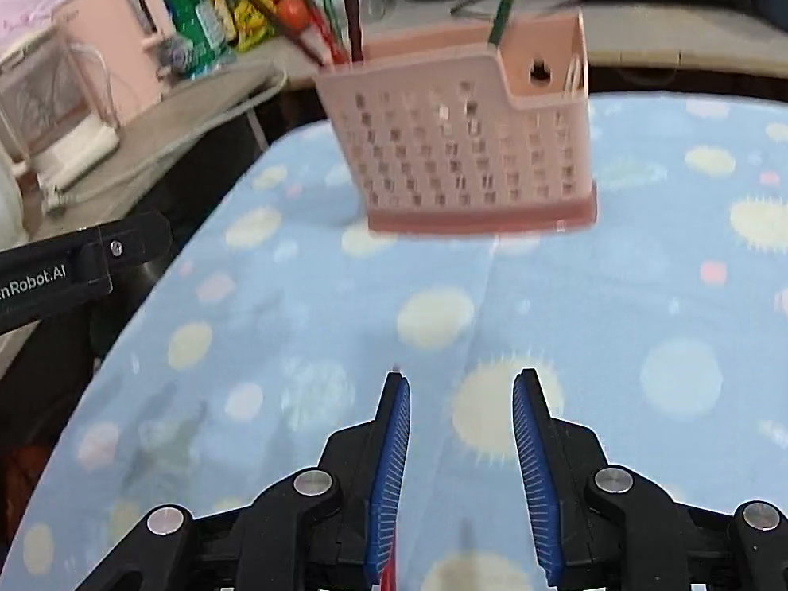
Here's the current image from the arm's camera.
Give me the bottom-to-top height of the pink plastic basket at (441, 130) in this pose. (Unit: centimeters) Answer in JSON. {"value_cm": 14.3}
